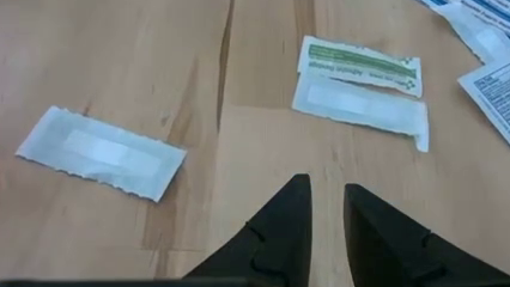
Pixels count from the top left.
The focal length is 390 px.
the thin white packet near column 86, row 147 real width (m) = 0.022
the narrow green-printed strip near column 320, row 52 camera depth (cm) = 19.2
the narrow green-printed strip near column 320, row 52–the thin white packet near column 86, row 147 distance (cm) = 11.3
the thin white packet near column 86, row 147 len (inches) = 2.3
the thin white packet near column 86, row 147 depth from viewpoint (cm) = 15.2
